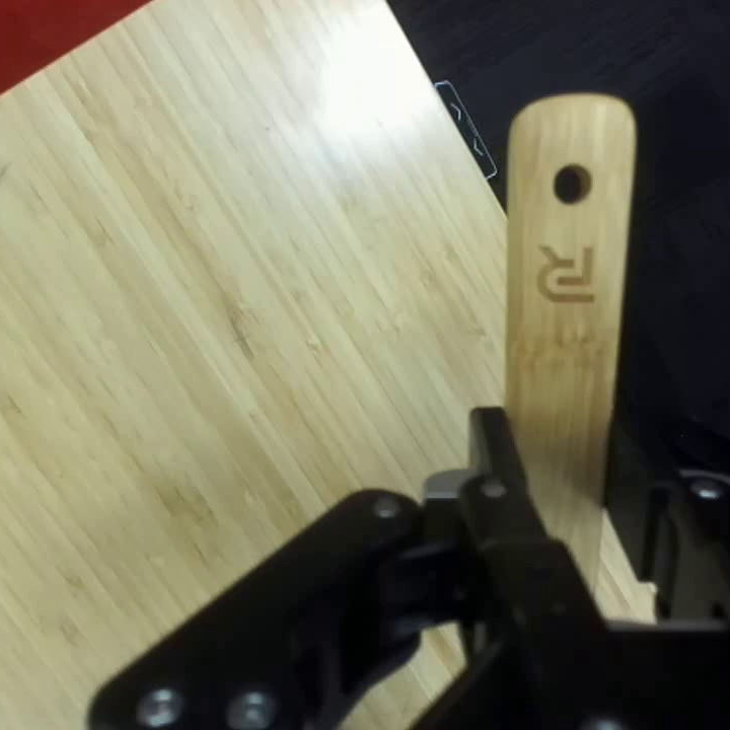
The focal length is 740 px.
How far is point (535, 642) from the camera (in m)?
0.08
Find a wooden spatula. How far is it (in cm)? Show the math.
Position in the image: (574, 130)
Edge pixels: (506, 336), (618, 342)
Size in pixels = sqrt((618 - 506)**2 + (342 - 336)**2) = 112 px
Real size ~ 2.3 cm
Distance = focal length * real size / size in pixels = 740 * 2.3 / 112 = 15.2 cm
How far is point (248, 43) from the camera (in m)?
0.33
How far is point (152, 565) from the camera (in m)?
0.36
